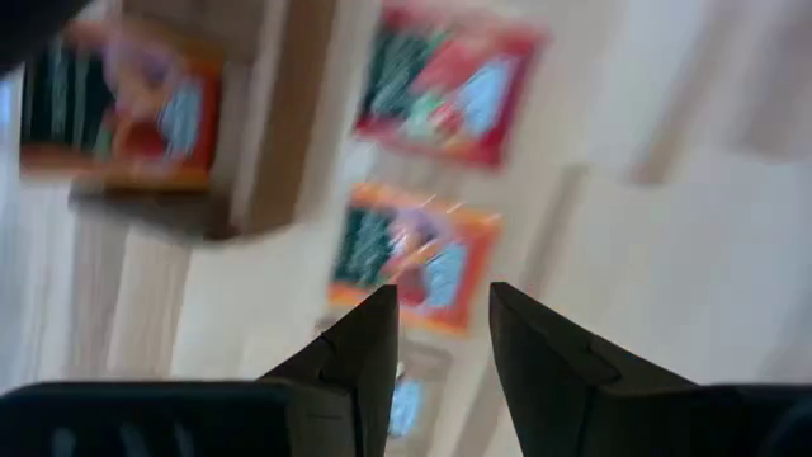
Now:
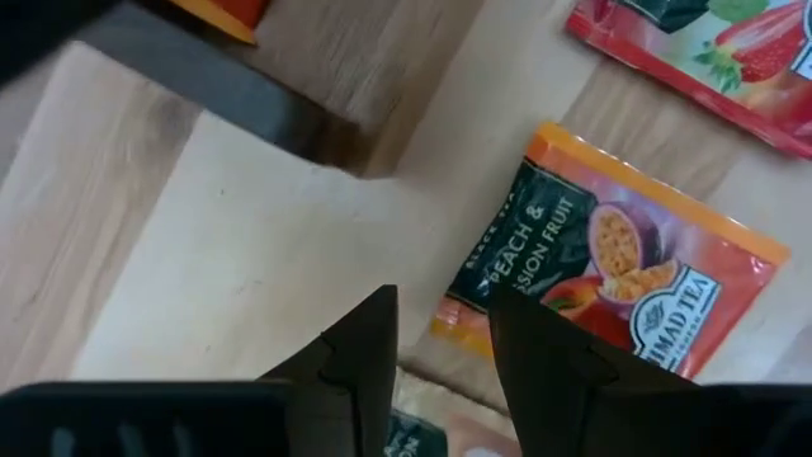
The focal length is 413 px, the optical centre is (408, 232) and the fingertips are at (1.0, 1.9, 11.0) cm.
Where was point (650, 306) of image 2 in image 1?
[431, 266]
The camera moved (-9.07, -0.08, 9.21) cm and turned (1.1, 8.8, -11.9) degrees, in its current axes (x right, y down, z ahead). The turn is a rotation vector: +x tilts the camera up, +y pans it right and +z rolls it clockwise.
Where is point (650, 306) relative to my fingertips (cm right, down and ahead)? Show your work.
Match in image 1: (431, 266)
Lens distortion: small
Corrected for the turn = (431, 266) rotated by (-1.1, -8.8, 11.9) degrees = (359, 272)
Parallax in x = 359 - 650 = -291 px
Pixels from centre = 359 - 408 = -49 px
Depth = (focal length × move right - pixels from centre × move ahead) / parallax = (413 × (-9.07) - (-49) × 9.21) / (-291) = (-3745.91 - (-451.29)) / (-291) = -3294.62 / (-291) = 11.3 cm
Right of the camera = (x - centre x) × depth / focal length = (650 - 408) × 11.3 / 413 = 6.6 cm
Down from the camera = (y - centre y) × depth / focal length = (306 - 232) × 11.3 / 413 = 2.0 cm
From the fingertips = (right, down, depth) - fingertips = (6.6, 2.0, 11.3) - (1.0, 1.9, 11.0) = (5.6, 0.1, 0.3) cm
Between the fingers? no
